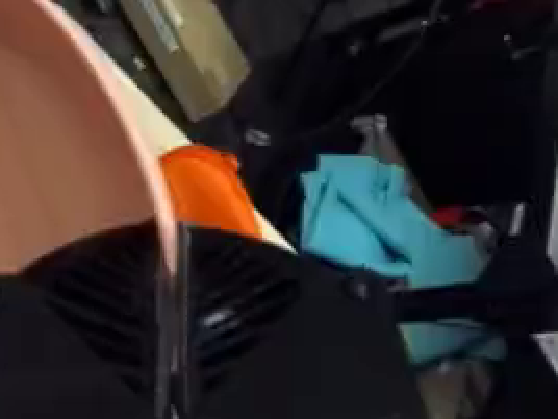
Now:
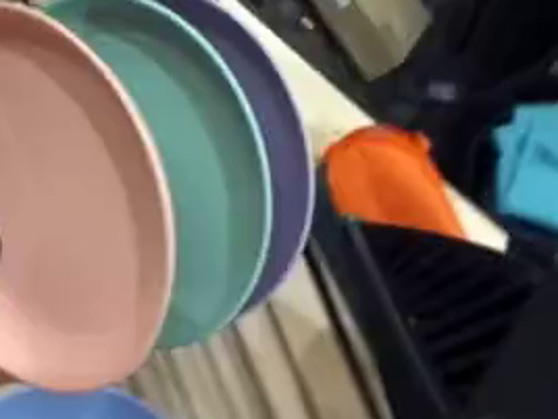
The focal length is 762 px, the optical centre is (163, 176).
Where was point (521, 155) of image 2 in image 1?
[322, 198]
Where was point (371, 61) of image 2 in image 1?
[195, 104]
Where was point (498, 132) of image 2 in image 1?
[304, 177]
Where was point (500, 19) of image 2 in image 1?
[310, 77]
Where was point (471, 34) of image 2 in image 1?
[285, 87]
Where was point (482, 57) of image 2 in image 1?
[293, 109]
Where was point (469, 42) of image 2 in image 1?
[283, 95]
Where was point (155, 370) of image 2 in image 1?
out of view
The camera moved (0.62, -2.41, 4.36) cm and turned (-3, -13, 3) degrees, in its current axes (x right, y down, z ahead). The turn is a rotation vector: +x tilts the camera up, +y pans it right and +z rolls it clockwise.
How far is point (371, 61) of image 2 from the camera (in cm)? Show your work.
Same point in image 1: (195, 104)
Lens distortion: small
With the camera's turn undone = (195, 104) rotated by (3, 13, -3) degrees = (369, 54)
Parallax in y = 54 - 61 = -7 px, too small to triangulate
Depth by eye ≈ 189.7 cm
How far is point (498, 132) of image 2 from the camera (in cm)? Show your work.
Same point in image 1: (304, 177)
Lens distortion: small
With the camera's turn undone = (304, 177) rotated by (3, 13, -3) degrees = (493, 123)
Parallax in y = 123 - 132 = -9 px, too small to triangulate
Depth by eye ≈ 178.4 cm
